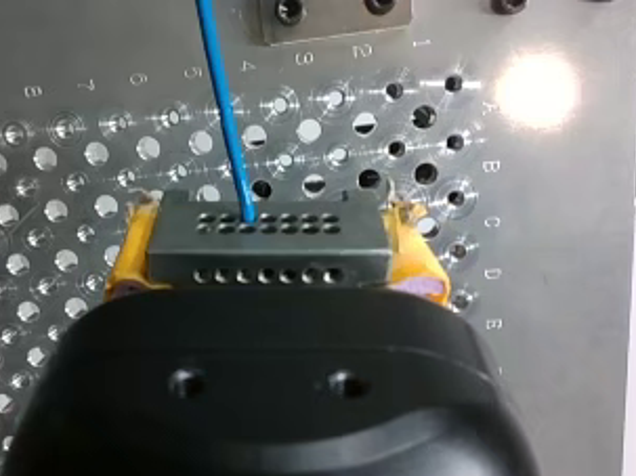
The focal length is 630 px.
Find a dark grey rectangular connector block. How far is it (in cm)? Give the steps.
Position in the image: (315, 242)
Endpoints: (152, 240), (389, 240)
Size in pixels = 389 − 152 = 237 px
Physical size ≈ 4.3 cm
Distance = focal length × physical size / size in pixels = 630 × 4.3 / 237 = 11.4 cm
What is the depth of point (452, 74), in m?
0.22
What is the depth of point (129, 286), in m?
0.11
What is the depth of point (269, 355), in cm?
7.6
